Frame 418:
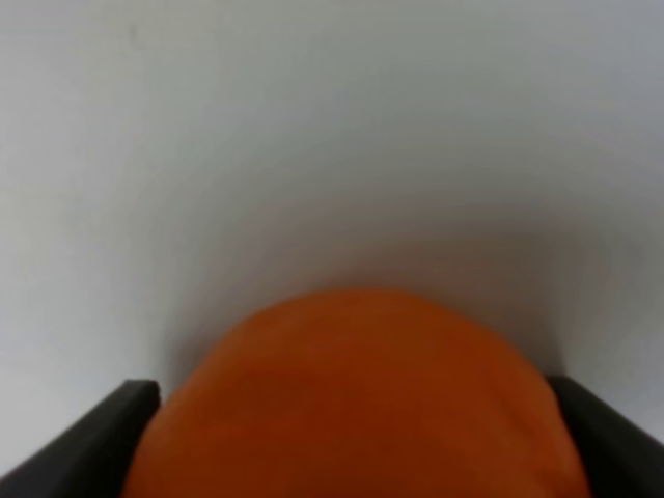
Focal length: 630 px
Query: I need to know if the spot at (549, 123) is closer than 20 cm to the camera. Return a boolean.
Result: true
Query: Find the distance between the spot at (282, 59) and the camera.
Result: about 11.0 cm
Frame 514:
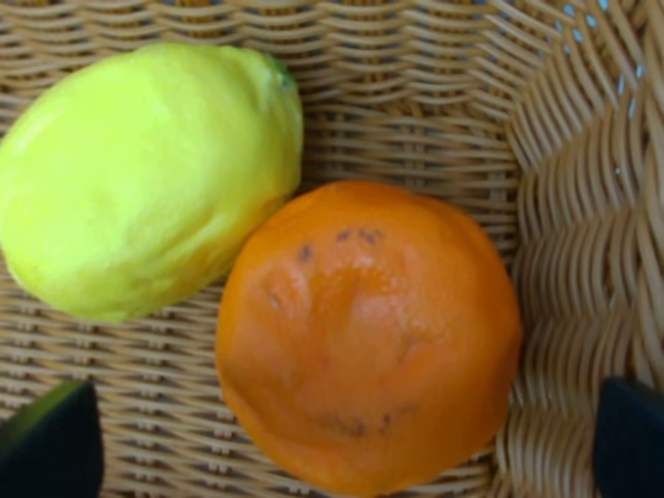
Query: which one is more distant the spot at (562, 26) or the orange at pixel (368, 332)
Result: the spot at (562, 26)
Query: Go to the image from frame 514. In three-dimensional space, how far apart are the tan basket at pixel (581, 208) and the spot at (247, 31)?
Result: about 9.9 cm
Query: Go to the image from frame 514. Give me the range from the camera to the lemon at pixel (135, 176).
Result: about 14.2 cm
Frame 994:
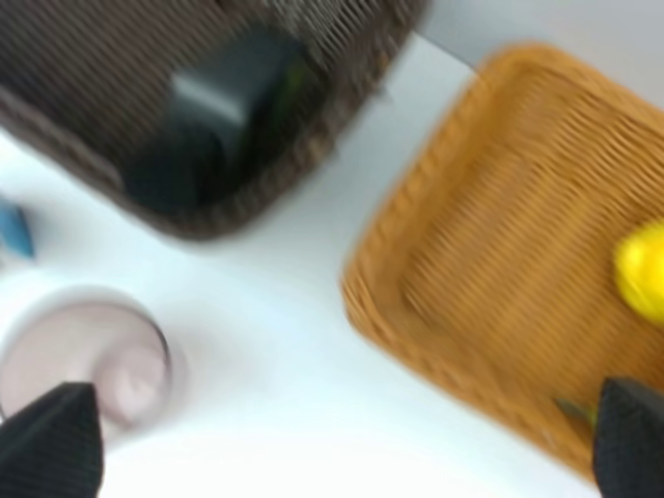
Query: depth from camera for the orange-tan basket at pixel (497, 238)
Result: about 38.0 cm
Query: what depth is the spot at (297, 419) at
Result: about 35.9 cm
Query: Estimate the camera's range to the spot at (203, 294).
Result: about 36.7 cm
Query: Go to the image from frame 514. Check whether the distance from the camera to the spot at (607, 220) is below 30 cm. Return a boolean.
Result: true
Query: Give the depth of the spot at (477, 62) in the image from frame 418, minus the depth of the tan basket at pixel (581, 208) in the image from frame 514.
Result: -4.6 cm
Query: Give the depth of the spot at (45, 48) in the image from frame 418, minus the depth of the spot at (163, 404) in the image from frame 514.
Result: -8.7 cm
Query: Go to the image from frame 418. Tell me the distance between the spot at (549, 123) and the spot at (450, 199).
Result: about 2.1 cm
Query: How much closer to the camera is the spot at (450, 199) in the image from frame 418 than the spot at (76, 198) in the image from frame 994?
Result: 25.2 cm
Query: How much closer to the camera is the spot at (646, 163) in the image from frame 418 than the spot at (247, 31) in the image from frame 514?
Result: 6.0 cm
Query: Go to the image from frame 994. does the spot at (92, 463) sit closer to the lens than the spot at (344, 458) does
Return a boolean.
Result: true
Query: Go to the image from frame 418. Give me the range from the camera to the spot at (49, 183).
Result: about 12.1 cm
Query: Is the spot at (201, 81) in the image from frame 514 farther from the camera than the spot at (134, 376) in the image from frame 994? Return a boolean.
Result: false
